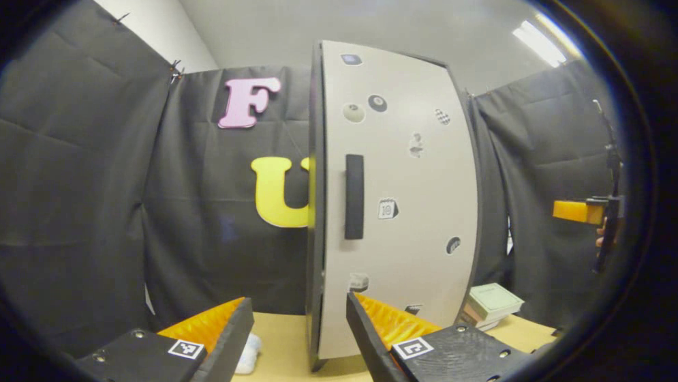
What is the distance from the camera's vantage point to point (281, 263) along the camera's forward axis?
836 mm

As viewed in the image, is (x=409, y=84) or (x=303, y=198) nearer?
(x=409, y=84)

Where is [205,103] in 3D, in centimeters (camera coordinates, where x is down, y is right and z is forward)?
(-52.6, -67.0, 88.8)

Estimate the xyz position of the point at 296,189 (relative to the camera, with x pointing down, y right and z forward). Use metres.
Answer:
(-0.005, -0.175, 0.878)

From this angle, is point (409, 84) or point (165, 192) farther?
point (165, 192)

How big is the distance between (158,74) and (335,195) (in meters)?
1.256

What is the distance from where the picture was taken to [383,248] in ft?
1.314

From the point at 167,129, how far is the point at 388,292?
46.49 inches

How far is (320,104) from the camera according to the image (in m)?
0.416

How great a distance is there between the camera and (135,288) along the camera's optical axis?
53.5 centimetres

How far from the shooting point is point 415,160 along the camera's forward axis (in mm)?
439

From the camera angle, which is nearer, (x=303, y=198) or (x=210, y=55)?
(x=303, y=198)

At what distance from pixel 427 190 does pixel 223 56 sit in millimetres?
3038

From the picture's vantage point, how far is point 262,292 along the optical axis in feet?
2.659

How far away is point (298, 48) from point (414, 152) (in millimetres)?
2518

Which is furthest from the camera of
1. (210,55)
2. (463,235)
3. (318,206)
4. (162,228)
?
(210,55)

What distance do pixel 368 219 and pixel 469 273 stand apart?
0.330m

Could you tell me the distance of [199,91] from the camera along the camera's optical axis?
0.895m

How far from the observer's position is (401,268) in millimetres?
405

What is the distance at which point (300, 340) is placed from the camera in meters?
0.607

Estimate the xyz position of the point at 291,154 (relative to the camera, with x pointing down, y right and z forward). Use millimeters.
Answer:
(-181, -201, 917)

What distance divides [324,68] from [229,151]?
0.642 meters

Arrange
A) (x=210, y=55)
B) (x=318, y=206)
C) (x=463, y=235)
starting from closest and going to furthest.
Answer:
(x=318, y=206), (x=463, y=235), (x=210, y=55)
